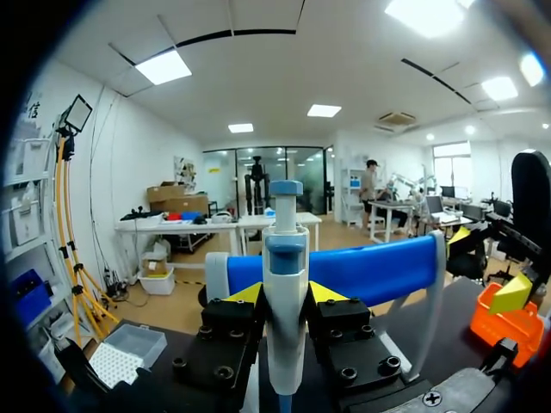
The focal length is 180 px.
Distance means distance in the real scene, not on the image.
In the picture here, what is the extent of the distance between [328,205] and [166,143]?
5045 millimetres

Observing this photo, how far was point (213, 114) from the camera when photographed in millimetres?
3173

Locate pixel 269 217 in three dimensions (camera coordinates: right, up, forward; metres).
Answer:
(-0.159, -0.019, 1.897)

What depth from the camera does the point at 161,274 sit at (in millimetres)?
1578

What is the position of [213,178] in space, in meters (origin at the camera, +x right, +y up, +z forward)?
(-2.341, 1.212, 5.604)

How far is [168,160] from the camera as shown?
3.175 meters

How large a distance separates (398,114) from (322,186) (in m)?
3.479

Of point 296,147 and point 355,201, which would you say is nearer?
point 355,201

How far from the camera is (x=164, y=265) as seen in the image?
1649mm

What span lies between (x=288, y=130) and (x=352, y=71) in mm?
3050

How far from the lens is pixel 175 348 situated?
0.894 feet

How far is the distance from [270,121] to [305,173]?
229.0 cm

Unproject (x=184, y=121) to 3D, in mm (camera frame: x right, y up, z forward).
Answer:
(-2201, 2071, 3210)

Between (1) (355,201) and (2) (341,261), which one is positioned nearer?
(2) (341,261)

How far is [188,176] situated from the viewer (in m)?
4.247

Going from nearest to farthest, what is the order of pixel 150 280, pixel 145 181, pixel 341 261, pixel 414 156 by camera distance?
pixel 341 261 → pixel 150 280 → pixel 145 181 → pixel 414 156

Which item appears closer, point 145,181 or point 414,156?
point 145,181

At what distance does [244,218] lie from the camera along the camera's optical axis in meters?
1.938

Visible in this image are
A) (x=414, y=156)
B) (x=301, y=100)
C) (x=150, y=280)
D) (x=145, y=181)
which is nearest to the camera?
(x=150, y=280)

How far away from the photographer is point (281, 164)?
5.701 m

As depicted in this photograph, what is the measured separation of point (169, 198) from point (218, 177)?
10.200ft

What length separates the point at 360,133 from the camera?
4.304m

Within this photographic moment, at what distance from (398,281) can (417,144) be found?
640.6cm
